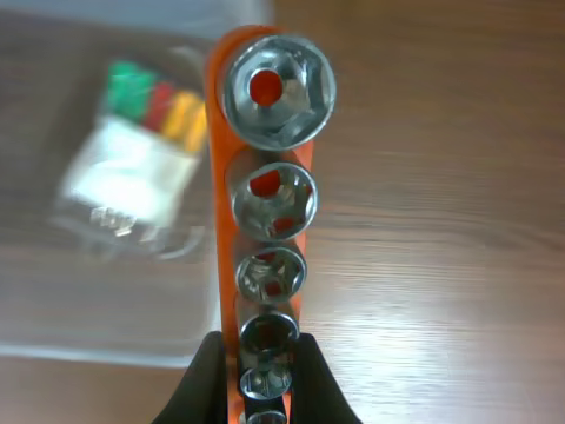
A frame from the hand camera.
Between the surface at 99,47 and the surface at 207,323, the object deeper in the scene is the surface at 207,323.
The scene depth at the surface at 113,310 is 28.3 cm.
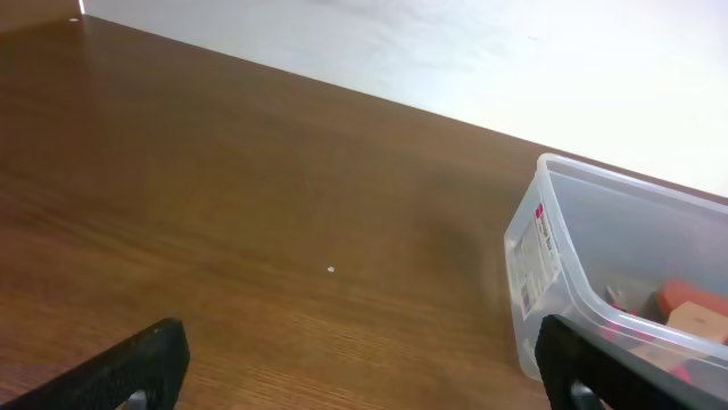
Between the surface at 267,220 and the pale wall at pixel 513,57, the object deeper in the scene is the pale wall at pixel 513,57.
The scene depth at the surface at 386,391 is 24.3 cm.
